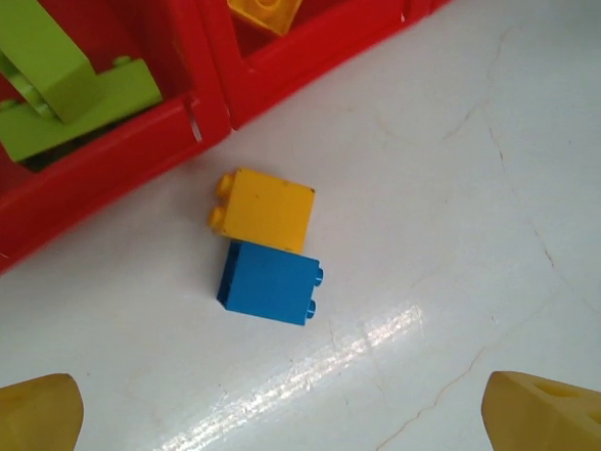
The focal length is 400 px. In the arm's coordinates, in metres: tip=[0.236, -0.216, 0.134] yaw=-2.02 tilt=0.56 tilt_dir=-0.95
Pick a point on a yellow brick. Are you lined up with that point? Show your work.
Yellow brick: at (264, 210)
Going straight down, the gripper lands at: (214, 322)
Gap right in the image ≈ 0.019 m
Gap up in the image ≈ 0.053 m
Image right, in the arm's axes = (cos(yaw), sin(yaw)) = (cos(-2.02), sin(-2.02)) = (-0.434, -0.901)
Image up, in the arm's axes = (-sin(yaw), cos(yaw)) = (0.901, -0.434)
Move = gap right · image right + gap up · image up = 0.019 · (-0.434, -0.901) + 0.053 · (0.901, -0.434) = (0.040, -0.040) m
New position = tip + move = (0.236, -0.216) + (0.040, -0.040) = (0.276, -0.256) m
Distance to move = √(0.040² + (-0.040)²) = 0.057 m
Lined up (within 0.02 m)? 0.057 ≥ 0.02, so no
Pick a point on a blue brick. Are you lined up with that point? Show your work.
Blue brick: at (269, 284)
Going straight down, the gripper lands at: (214, 322)
Gap right in the image ≈ 0.020 m
Gap up in the image ≈ 0.020 m
Image right, in the arm's axes = (cos(yaw), sin(yaw)) = (cos(-2.02), sin(-2.02)) = (-0.434, -0.901)
Image up, in the arm's axes = (-sin(yaw), cos(yaw)) = (0.901, -0.434)
Move = gap right · image right + gap up · image up = 0.020 · (-0.434, -0.901) + 0.020 · (0.901, -0.434) = (0.009, -0.027) m
New position = tip + move = (0.236, -0.216) + (0.009, -0.027) = (0.245, -0.243) m
Distance to move = √(0.009² + (-0.027)²) = 0.028 m
Lined up (within 0.02 m)? 0.028 ≥ 0.02, so no
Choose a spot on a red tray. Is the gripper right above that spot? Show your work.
Red tray: at (100, 166)
Going straight down, the gripper lands at: (214, 322)
Gap right in the image ≈ -0.050 m
Gap up in the image ≈ 0.068 m
Image right, in the arm's axes = (cos(yaw), sin(yaw)) = (cos(-2.02), sin(-2.02)) = (-0.434, -0.901)
Image up, in the arm's axes = (-sin(yaw), cos(yaw)) = (0.901, -0.434)
Move = gap right · image right + gap up · image up = -0.050 · (-0.434, -0.901) + 0.068 · (0.901, -0.434) = (0.083, 0.016) m
New position = tip + move = (0.236, -0.216) + (0.083, 0.016) = (0.319, -0.200) m
Distance to move = √(0.083² + 0.016²) = 0.085 m
Lined up (within 0.02 m)? 0.085 ≥ 0.02, so no
